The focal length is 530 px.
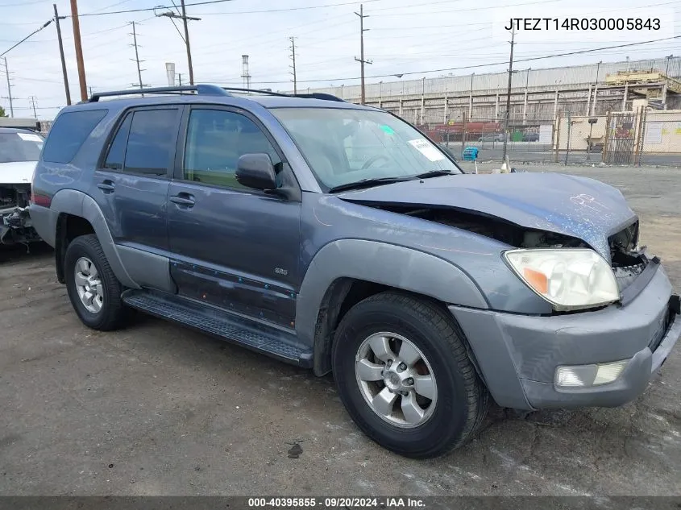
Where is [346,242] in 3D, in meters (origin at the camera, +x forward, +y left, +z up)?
(2.74, -0.03, 0.06)

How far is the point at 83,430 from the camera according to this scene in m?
3.06

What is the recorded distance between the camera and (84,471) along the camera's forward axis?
8.79 feet

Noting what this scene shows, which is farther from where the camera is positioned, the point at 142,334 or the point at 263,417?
the point at 142,334

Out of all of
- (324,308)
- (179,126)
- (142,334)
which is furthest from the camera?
(142,334)

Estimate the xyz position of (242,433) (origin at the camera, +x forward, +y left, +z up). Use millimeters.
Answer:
(3012, 553, -1009)

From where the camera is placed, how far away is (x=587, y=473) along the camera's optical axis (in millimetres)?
2607

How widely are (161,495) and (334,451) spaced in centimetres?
88

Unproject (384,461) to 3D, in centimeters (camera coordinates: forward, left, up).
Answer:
(274, -23, -106)

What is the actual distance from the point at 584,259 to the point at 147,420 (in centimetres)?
256

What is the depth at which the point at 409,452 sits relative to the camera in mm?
2682

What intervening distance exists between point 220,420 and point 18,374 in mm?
1729

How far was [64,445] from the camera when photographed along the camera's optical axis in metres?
2.92

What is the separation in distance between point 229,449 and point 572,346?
71.5 inches

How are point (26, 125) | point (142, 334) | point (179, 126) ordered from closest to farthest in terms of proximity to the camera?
1. point (179, 126)
2. point (142, 334)
3. point (26, 125)

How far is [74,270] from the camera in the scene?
4660 mm

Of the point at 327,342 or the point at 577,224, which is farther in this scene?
the point at 327,342

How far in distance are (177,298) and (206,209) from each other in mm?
827

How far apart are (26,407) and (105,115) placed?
236 centimetres

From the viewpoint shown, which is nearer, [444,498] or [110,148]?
[444,498]

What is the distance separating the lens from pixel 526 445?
2852 mm

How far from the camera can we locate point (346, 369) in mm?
2855

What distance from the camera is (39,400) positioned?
135 inches
